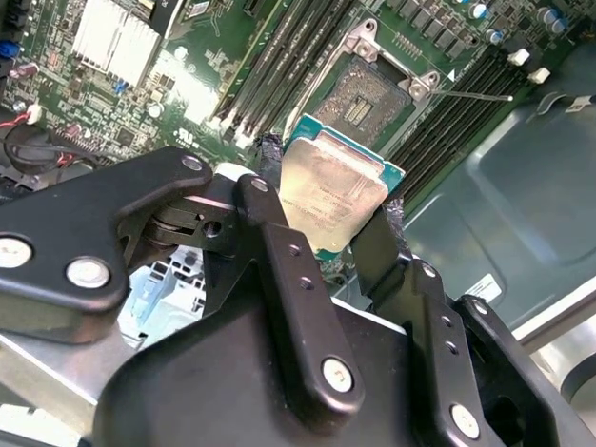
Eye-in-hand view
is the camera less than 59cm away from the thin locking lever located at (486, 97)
yep

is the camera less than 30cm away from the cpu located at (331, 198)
yep

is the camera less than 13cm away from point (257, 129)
nope

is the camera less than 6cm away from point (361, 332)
nope

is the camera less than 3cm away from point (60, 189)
nope

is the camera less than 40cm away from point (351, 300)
yep

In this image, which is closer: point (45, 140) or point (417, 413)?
point (417, 413)

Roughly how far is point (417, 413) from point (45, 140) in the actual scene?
roughly 31.8cm

